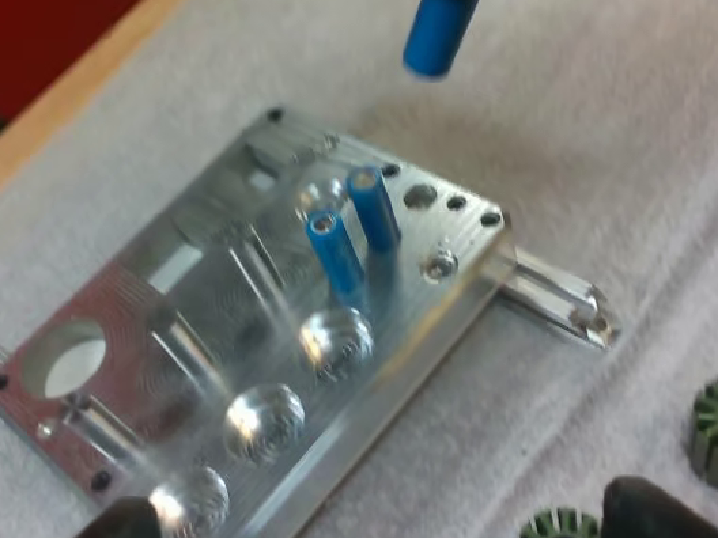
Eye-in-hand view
Question: Say the depth of the point at (25, 237). Tell me briefly.
Answer: 59.6 cm from the camera.

Question: what is distance of the point at (55, 53) to the camera
Tell me briefly.
Answer: That's 103.8 cm.

Question: For the point at (662, 78) and the point at (120, 485), whose distance to the camera is larger? Tell me briefly.
Answer: The farther one is the point at (662, 78).

Question: Give me the depth of the point at (248, 246). Tell me briefly.
Answer: Roughly 40.7 cm.

Question: Please report the distance between the lens and the point at (23, 507). Tell me briefly.
Answer: Depth: 46.6 cm.

Question: Where along the depth axis is the point at (680, 218), counting from the camera? Tell me briefly.
Answer: 47.1 cm or so.

Question: Find the real distance, not the image one, between the point at (23, 507) and the point at (25, 237). Tell me briefly.
Answer: It comes to 21.1 cm.

